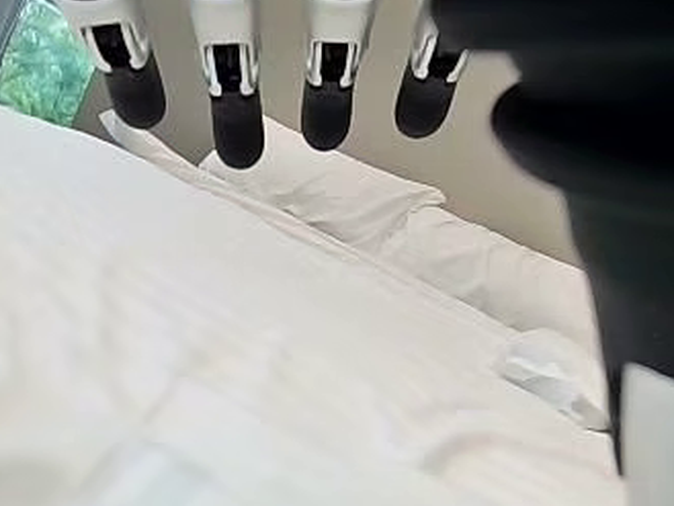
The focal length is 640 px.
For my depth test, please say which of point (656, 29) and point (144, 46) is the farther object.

point (144, 46)

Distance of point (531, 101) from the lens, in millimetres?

66

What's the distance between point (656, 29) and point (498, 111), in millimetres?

20

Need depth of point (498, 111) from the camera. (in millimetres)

71

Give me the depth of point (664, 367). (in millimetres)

72

